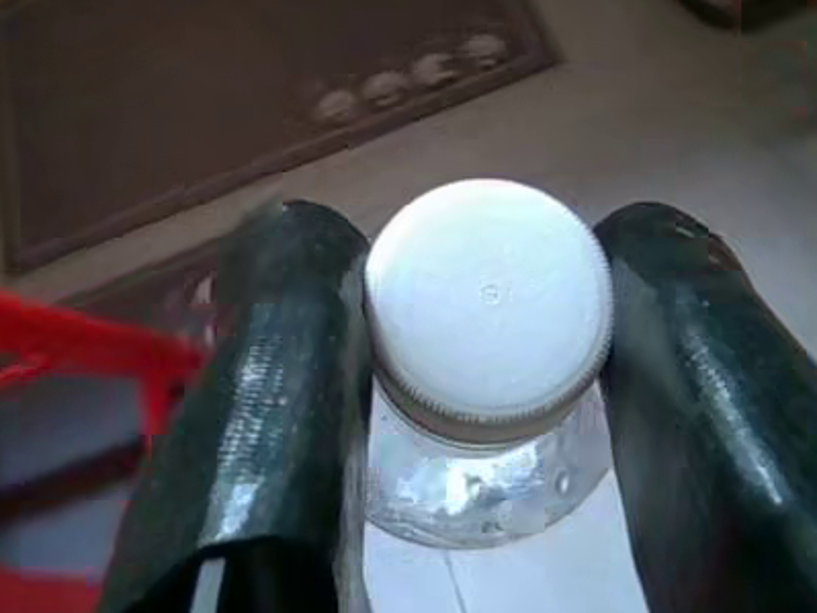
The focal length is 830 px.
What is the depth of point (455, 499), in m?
0.11
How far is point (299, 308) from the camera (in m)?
0.07
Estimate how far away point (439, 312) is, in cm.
8.5
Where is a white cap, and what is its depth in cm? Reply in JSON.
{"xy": [488, 277], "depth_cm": 8.6}
